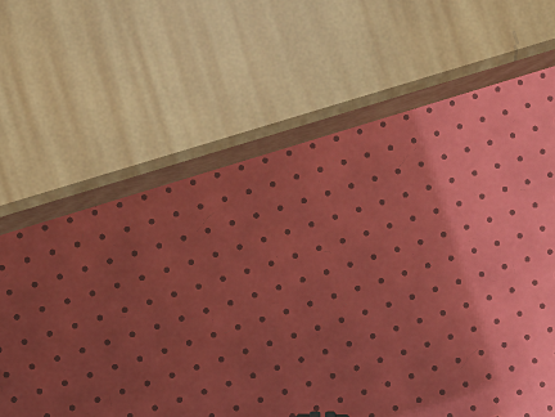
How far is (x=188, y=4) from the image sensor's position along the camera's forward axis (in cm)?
13.6

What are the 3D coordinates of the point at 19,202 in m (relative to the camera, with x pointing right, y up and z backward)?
(-0.055, 0.001, -0.135)

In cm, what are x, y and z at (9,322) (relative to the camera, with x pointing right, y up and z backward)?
(-31.6, -13.5, -75.0)

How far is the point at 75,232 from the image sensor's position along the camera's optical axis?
29.74 inches

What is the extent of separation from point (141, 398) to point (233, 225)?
232 mm

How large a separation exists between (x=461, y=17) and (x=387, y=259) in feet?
2.069

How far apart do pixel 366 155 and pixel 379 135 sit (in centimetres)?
2.9

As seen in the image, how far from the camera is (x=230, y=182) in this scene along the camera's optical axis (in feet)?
2.483

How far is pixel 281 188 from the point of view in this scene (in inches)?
29.76

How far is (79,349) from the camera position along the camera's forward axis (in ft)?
2.454

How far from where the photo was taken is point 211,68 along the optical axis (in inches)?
5.34

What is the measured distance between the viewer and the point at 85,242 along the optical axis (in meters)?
0.755

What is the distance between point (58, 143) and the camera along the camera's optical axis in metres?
0.135

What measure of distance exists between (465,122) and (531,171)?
0.103 metres

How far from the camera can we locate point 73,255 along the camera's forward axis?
2.473ft

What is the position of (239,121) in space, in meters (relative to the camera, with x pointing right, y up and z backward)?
(-0.008, 0.019, -0.135)
